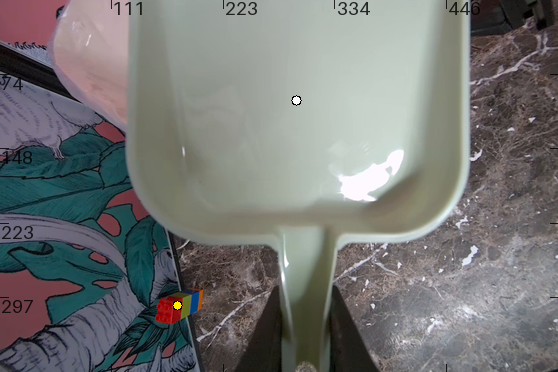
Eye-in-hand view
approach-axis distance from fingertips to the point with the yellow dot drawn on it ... 17.7 cm
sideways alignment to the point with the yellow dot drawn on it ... Left: 20.9 cm
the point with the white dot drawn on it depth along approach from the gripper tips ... 3.0 cm
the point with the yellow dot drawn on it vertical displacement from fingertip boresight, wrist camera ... Down: 26.3 cm
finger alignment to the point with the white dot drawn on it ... Left: 0.2 cm and up: 7.2 cm
